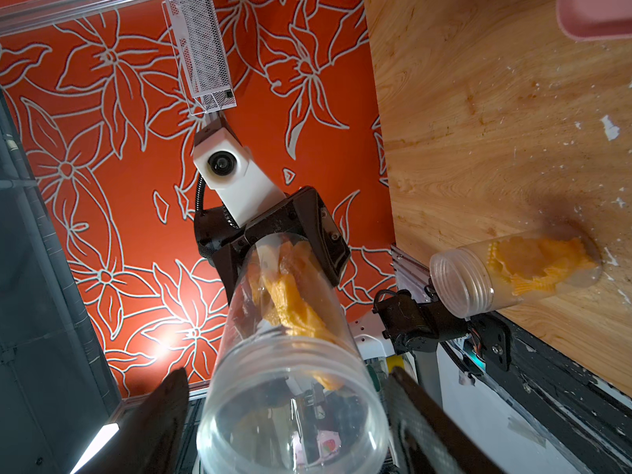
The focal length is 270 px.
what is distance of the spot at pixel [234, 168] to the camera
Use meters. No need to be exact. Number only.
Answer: 0.19
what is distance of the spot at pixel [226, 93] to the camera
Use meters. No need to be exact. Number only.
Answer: 0.58
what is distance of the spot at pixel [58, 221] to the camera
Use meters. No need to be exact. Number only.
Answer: 0.66
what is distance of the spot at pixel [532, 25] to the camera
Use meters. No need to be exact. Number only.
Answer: 0.28
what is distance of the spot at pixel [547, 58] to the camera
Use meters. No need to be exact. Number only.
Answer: 0.28
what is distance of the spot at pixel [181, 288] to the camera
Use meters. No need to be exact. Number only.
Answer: 0.75
